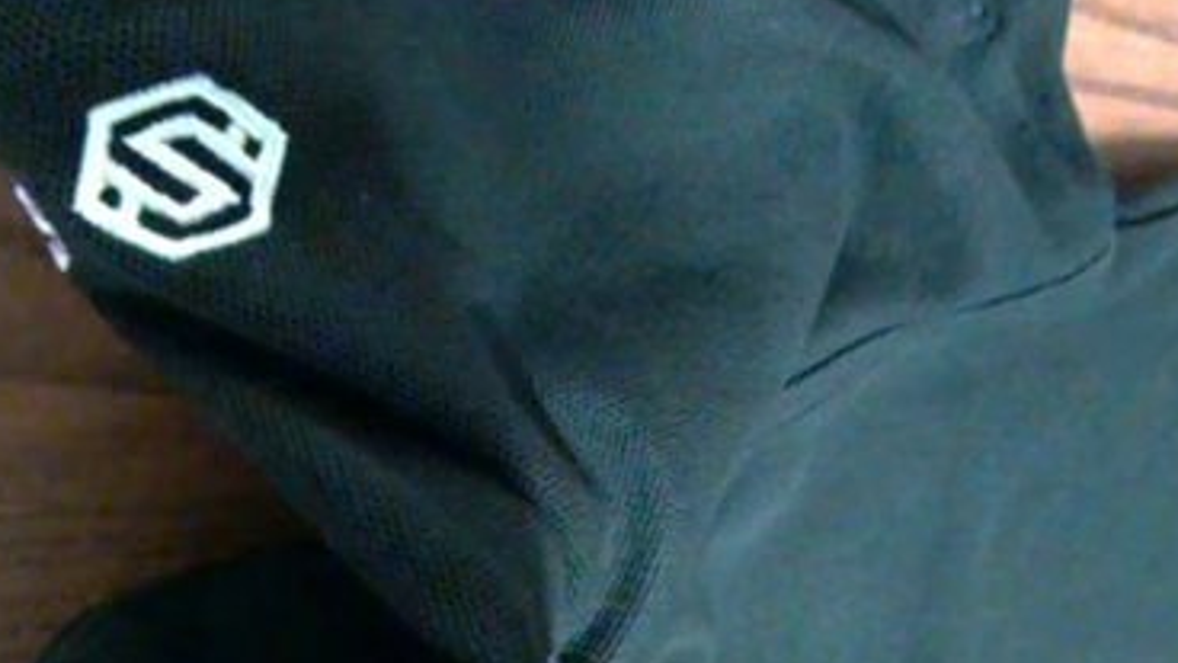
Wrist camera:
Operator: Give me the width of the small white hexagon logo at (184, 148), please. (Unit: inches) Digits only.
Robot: 0.8
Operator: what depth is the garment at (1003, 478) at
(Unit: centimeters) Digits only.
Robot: 19.2
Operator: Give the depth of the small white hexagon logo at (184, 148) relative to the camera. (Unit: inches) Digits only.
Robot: 4.5
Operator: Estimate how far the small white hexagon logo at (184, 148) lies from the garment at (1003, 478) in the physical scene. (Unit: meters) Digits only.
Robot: 0.155
